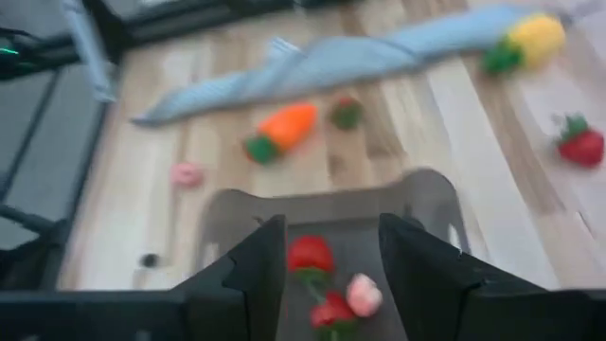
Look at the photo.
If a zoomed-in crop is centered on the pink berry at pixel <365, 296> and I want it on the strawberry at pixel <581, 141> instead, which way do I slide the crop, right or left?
right
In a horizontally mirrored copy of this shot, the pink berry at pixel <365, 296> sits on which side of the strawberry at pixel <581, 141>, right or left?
right
